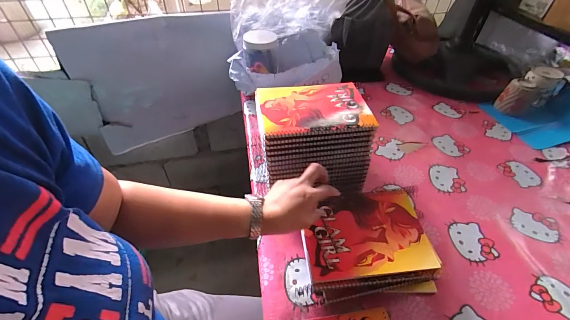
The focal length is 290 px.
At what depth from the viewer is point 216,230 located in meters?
0.409

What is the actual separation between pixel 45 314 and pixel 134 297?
0.215ft

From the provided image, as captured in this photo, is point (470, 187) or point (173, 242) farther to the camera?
point (470, 187)

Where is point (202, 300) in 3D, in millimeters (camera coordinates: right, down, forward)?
(-137, 235, 485)

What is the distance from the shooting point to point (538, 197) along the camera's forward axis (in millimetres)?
606

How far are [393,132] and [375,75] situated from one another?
13.07 inches

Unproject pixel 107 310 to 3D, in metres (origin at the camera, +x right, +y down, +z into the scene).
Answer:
(-0.132, 0.112, 0.216)

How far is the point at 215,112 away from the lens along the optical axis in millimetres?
1073

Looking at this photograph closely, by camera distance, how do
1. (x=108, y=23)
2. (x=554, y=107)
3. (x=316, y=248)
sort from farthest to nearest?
(x=108, y=23) → (x=554, y=107) → (x=316, y=248)

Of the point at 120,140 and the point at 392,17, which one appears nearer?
the point at 392,17

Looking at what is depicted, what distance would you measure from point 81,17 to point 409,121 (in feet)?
3.328

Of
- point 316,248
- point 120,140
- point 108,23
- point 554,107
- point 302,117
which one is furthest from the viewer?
point 120,140

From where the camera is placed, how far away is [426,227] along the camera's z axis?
0.551 meters

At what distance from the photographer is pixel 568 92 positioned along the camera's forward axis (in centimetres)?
82.4

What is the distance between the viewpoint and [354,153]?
53.7 cm

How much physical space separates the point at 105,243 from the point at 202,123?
89.5 centimetres

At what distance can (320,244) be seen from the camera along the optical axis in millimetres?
468

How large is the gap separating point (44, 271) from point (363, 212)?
0.434 m

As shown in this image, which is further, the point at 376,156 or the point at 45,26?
the point at 45,26

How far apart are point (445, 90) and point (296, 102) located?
631 millimetres

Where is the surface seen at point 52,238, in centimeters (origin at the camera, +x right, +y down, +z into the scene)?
(-16.6, 5.6, 20.8)

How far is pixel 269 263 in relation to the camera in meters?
0.497

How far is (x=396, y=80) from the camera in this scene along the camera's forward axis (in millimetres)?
970
